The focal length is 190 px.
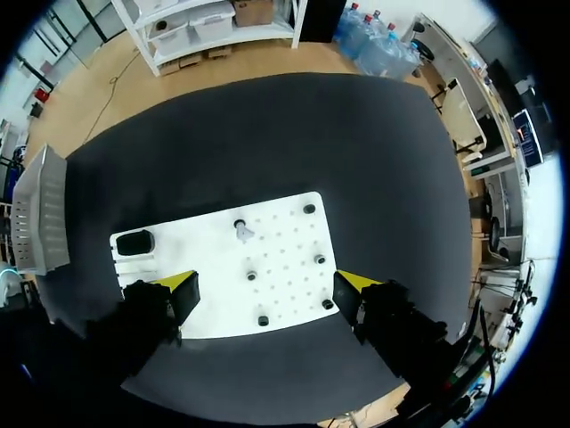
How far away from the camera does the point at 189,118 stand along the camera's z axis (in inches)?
9.02

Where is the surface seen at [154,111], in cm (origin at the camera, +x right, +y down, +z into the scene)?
(-18.9, -15.3, 22.7)

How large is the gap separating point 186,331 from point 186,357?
59 mm

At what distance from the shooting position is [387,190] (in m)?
0.237

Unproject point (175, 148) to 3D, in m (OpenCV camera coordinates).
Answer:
(-0.132, -0.081, 0.223)

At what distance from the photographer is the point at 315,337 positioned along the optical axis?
20.8 centimetres

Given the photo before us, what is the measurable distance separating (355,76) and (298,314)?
15.53 inches

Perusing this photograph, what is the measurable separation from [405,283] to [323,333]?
0.149 metres

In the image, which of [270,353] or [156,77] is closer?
[270,353]

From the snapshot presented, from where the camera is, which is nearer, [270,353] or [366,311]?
[366,311]

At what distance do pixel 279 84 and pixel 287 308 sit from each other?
31.3 cm

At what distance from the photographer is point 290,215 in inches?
8.48

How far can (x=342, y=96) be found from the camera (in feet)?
0.819

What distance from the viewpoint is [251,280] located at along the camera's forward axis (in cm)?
19.5

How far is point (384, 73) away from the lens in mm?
1039

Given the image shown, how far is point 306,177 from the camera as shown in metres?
0.230

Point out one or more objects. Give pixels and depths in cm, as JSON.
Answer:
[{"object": "board", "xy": [285, 234], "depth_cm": 21.2}, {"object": "earbud", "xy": [242, 233], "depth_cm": 18.0}]
